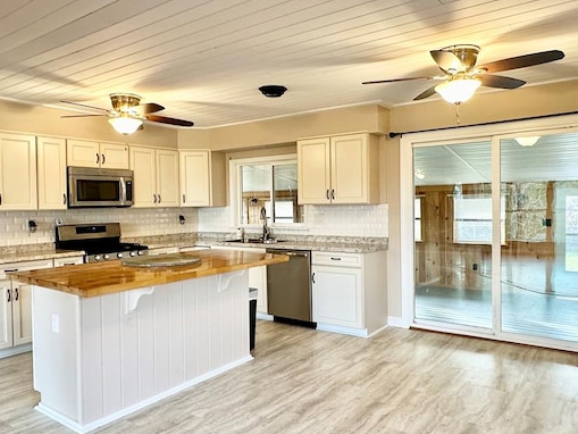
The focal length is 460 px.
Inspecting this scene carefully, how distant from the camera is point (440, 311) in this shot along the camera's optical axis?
506 cm

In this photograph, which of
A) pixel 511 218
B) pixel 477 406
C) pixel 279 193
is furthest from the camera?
pixel 279 193

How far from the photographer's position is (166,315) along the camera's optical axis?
3348mm

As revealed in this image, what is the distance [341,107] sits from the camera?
16.7ft

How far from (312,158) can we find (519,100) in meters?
2.21

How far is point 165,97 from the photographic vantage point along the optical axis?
15.0 feet

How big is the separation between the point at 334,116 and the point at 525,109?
1.94 metres

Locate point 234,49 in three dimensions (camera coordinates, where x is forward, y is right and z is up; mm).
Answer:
(3224, -386, 1187)

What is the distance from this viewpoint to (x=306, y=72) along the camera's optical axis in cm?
380

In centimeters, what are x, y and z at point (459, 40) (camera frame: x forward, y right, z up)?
(306, 115, 119)

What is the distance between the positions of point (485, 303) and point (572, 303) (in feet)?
2.62

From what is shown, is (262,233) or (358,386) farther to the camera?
(262,233)

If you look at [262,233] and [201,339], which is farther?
[262,233]

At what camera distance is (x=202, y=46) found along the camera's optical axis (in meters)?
3.15

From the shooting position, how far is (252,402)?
3.23 metres

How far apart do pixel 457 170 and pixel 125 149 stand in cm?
391

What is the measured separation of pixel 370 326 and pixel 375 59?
109 inches

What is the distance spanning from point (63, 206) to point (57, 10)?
2894 millimetres

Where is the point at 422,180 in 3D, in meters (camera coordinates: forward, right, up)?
(5.09, 1.50, 0.41)

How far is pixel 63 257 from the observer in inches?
181

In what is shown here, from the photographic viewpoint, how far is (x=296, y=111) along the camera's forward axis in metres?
5.38

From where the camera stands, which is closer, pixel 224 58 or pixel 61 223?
pixel 224 58

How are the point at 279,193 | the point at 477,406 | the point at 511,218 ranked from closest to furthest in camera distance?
1. the point at 477,406
2. the point at 511,218
3. the point at 279,193
